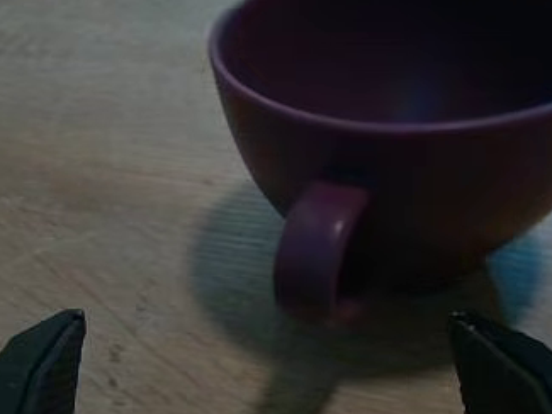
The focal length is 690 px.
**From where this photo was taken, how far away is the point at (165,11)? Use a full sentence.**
From the lens, the point at (165,11) is about 35.7 centimeters away.

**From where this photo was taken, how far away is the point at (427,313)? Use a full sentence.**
From the lens, the point at (427,313) is about 17.9 centimeters away.

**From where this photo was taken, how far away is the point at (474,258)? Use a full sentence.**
From the lens, the point at (474,258) is about 16.8 centimeters away.

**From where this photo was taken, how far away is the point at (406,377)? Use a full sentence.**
From the lens, the point at (406,377) is about 16.2 centimeters away.

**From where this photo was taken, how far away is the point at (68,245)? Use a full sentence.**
From the lens, the point at (68,245) is about 20.7 centimeters away.

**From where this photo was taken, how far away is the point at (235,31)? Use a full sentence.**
From the lens, the point at (235,31) is about 18.7 centimeters away.

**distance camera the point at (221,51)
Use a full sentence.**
The camera is separated from the point at (221,51) by 17.7 centimeters.

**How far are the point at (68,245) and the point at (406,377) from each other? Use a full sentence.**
The Euclidean distance from the point at (68,245) to the point at (406,377) measures 10.7 centimeters.

